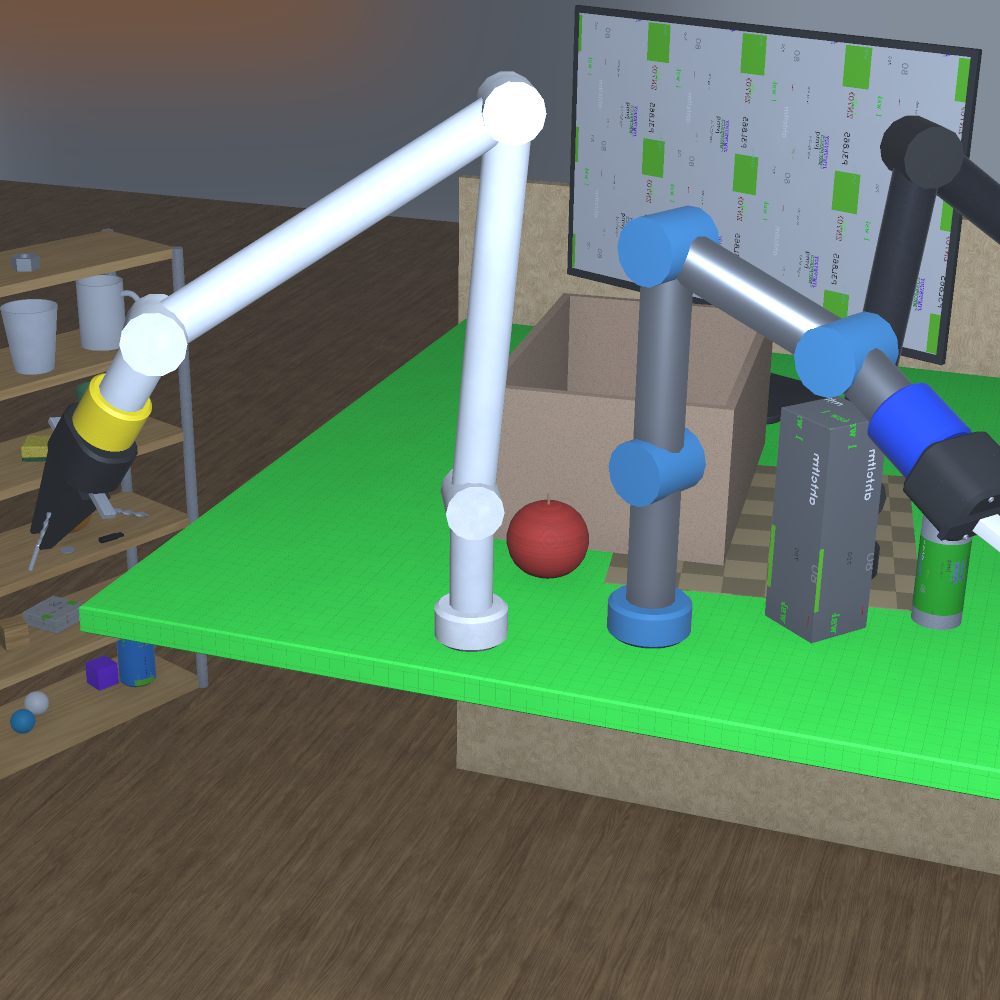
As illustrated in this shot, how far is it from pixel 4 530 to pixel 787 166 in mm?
2305

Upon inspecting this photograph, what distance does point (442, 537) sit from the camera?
1.81 metres

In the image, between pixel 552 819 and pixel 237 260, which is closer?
pixel 237 260

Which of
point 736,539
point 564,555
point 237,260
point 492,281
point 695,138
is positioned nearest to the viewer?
point 237,260

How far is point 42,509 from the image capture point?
148.4 cm

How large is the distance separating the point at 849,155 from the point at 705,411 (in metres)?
0.53

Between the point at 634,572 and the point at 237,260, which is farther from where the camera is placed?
the point at 634,572

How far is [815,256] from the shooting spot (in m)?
2.12

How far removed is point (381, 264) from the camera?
19.949ft

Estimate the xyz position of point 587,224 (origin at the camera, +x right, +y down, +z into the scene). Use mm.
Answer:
(123, -386, 2366)

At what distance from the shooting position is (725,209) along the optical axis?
2.20m

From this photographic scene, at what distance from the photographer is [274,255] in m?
1.36

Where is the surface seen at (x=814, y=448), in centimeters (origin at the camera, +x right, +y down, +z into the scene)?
(28.5, -4.7, 153.0)

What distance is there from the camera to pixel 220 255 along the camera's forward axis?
6.17 m

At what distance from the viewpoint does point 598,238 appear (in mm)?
2359

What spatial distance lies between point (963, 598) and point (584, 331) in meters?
0.65

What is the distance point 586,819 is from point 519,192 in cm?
154.8
